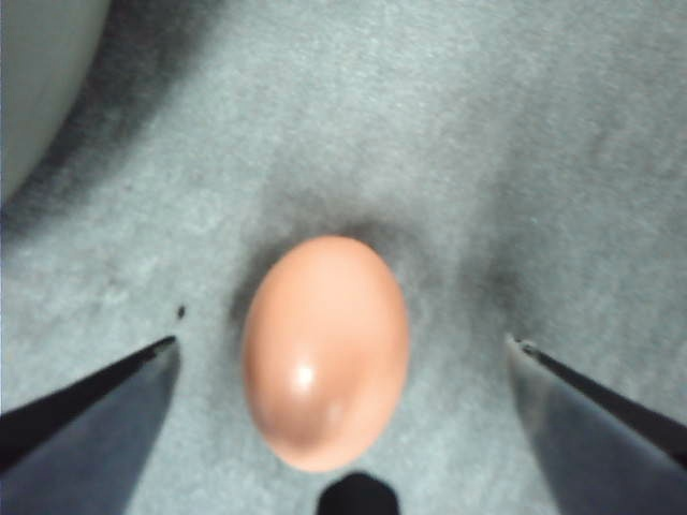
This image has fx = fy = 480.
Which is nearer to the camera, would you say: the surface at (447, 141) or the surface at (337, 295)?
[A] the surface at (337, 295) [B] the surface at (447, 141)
[A] the surface at (337, 295)

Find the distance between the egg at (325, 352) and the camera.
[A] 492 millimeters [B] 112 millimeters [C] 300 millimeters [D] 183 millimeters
[B] 112 millimeters

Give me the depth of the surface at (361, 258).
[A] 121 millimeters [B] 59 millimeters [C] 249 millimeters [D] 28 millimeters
[A] 121 millimeters

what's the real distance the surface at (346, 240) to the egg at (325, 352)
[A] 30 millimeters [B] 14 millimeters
[A] 30 millimeters

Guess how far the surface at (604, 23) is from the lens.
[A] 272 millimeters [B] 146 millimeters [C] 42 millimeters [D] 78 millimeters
[B] 146 millimeters

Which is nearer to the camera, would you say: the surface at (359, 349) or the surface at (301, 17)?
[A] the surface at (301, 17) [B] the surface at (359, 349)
[B] the surface at (359, 349)

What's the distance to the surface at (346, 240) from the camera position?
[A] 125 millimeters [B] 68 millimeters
[A] 125 millimeters

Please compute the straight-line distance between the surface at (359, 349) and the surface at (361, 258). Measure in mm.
23 millimeters

